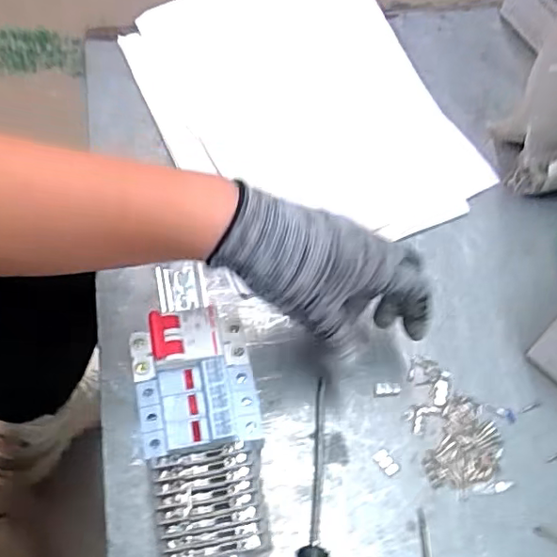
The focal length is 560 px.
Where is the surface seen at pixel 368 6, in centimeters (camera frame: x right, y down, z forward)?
(8.2, -24.2, 56.1)

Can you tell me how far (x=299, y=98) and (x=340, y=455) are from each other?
1.209 ft

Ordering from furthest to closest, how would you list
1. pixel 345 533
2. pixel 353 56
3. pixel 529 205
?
pixel 353 56 > pixel 529 205 > pixel 345 533

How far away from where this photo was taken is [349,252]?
1.078 feet

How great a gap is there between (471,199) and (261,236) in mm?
263

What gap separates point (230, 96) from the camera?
60.5cm

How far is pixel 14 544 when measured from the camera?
2.407 ft

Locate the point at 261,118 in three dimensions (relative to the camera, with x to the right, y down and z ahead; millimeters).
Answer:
(-17, -158, 609)

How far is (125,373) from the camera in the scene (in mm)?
415

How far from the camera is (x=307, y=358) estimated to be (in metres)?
0.424

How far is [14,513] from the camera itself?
0.739m

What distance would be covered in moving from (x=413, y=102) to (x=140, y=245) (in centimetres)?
33.9

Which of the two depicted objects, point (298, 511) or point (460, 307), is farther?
point (460, 307)

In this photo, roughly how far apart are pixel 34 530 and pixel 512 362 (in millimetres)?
666

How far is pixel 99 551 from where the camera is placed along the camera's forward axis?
69.4cm

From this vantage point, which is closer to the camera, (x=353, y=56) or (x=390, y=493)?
(x=390, y=493)

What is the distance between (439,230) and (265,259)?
0.226 m

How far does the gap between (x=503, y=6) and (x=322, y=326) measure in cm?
44.3

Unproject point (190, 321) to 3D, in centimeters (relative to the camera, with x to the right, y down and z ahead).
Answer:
(-5.7, 2.9, 36.2)

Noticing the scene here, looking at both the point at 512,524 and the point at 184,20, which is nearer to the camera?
the point at 512,524

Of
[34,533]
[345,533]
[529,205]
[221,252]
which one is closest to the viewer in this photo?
[221,252]

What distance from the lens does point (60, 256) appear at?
32.6 centimetres

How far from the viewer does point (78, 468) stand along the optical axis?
757 mm
